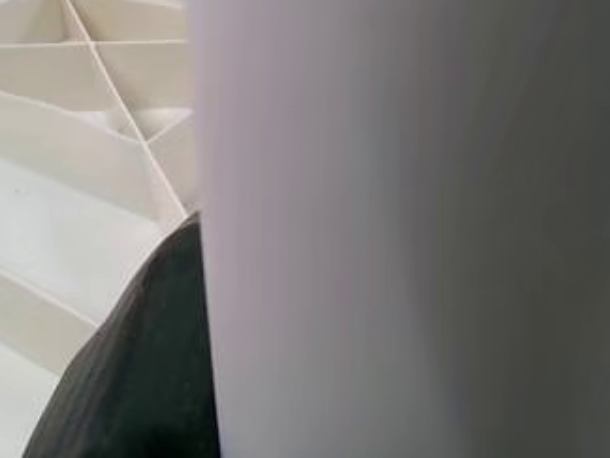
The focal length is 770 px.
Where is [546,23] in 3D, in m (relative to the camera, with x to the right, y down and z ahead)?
(0.014, -0.011, 0.041)

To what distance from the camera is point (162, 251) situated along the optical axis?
0.248 feet

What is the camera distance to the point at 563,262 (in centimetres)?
4.9

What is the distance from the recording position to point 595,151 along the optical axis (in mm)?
45

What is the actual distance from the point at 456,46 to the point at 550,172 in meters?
0.010

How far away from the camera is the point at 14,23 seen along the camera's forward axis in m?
0.347

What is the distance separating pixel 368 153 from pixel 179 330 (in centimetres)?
2.6

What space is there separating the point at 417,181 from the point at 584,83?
0.46 inches

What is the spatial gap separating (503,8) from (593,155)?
11 mm

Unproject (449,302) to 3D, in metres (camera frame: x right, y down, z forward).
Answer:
(0.010, 0.005, 0.051)

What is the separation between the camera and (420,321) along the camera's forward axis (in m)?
0.053

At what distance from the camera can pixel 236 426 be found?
5.9cm

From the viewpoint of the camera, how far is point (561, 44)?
0.136 feet

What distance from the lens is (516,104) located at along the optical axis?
0.143 ft

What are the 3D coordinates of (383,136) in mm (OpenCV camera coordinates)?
(5, -6, 47)

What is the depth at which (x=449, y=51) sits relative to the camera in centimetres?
4.3
